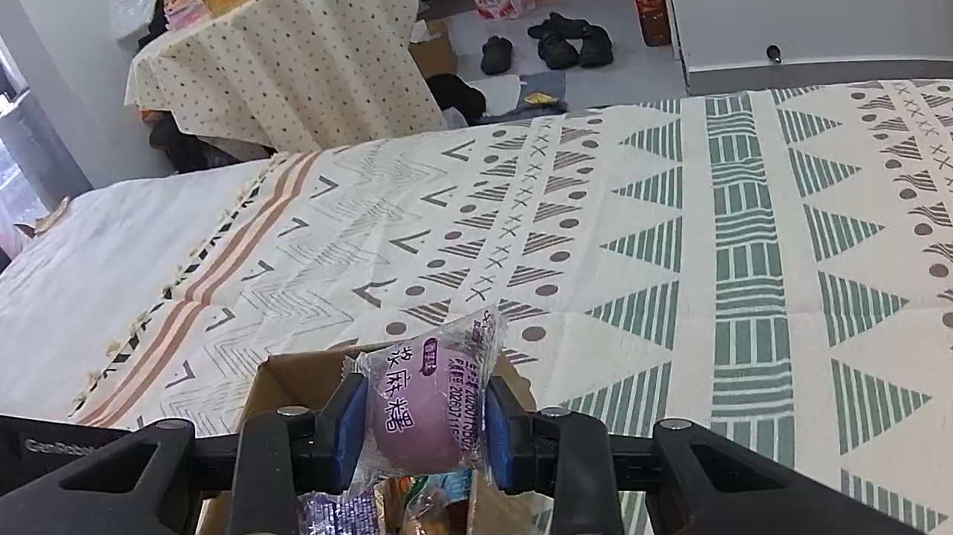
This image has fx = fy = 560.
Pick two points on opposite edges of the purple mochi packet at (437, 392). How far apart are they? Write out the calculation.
Physical size ≈ 3.4 cm
Opposite edges: (425, 334), (453, 470)
Apparent size = √((453 - 425)² + (470 - 334)²) = 139 px
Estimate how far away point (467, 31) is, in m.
2.49
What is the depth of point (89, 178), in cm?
169.3
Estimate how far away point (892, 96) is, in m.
0.43
